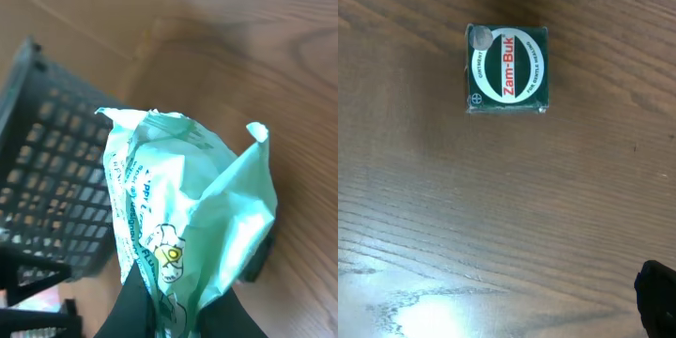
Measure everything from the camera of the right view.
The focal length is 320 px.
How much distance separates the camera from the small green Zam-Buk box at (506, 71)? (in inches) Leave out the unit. 9.4
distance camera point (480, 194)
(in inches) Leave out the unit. 10.3
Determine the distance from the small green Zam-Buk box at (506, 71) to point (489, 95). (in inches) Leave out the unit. 0.9
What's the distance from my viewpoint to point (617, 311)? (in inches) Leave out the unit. 11.5
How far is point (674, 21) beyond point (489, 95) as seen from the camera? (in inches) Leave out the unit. 2.3
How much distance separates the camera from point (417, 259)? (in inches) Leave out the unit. 10.0
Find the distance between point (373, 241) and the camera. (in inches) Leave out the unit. 9.6
